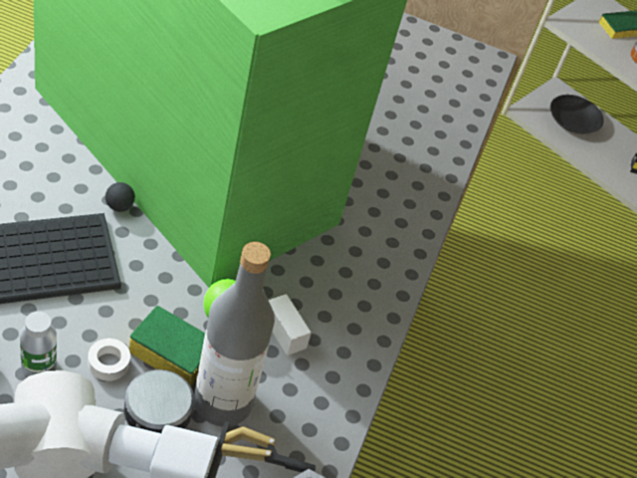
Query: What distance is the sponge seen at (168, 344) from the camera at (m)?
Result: 1.38
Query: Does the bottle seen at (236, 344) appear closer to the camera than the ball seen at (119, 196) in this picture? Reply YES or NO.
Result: YES
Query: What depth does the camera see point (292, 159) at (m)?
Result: 1.39
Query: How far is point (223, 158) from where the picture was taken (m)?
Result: 1.32
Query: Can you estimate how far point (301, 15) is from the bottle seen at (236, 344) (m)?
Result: 0.38
